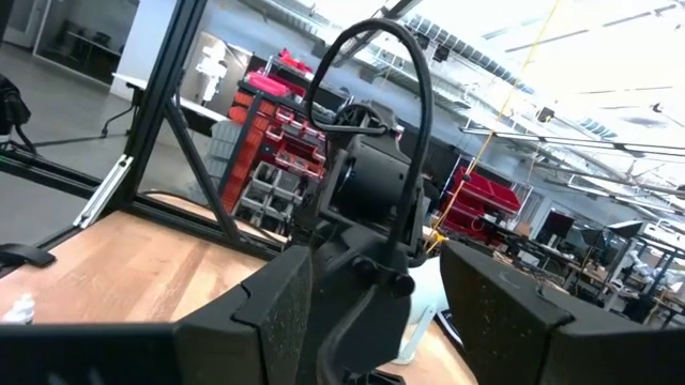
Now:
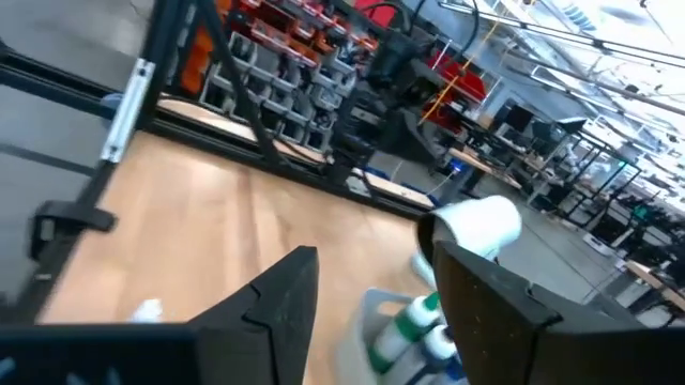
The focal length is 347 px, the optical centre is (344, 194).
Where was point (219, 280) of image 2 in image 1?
[126, 311]
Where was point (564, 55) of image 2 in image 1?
[596, 162]
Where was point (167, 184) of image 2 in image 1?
[120, 245]
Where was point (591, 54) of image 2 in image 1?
[623, 158]
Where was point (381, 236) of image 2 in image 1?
hidden
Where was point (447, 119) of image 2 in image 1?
[484, 231]
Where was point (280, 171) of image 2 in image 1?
[240, 247]
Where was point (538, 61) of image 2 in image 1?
[572, 170]
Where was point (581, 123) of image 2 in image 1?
[636, 227]
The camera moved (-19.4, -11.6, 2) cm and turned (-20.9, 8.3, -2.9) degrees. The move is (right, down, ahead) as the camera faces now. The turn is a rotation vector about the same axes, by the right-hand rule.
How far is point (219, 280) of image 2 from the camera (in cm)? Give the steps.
Same point in image 1: (126, 311)
Lens distortion: small
Corrected for the turn = (126, 311) rotated by (20.9, -8.3, 2.9) degrees = (59, 172)
Parallax in x = 59 - 219 = -160 px
Pixels from centre = 59 - 344 = -285 px
Depth = (focal length × move right - pixels from centre × move ahead) / parallax = (347 × (-19.4) - (-285) × 2) / (-160) = (-6731.8 - (-570)) / (-160) = -6161.8 / (-160) = 38.5 cm
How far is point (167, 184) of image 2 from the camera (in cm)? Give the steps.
Same point in image 1: (120, 245)
Lens distortion: small
Corrected for the turn = (120, 245) rotated by (20.9, -8.3, 2.9) degrees = (36, 100)
Parallax in x = 36 - 167 = -131 px
Pixels from centre = 36 - 344 = -308 px
Depth = (focal length × move right - pixels from centre × move ahead) / parallax = (347 × (-19.4) - (-308) × 2) / (-131) = (-6731.8 - (-616)) / (-131) = -6115.8 / (-131) = 46.7 cm
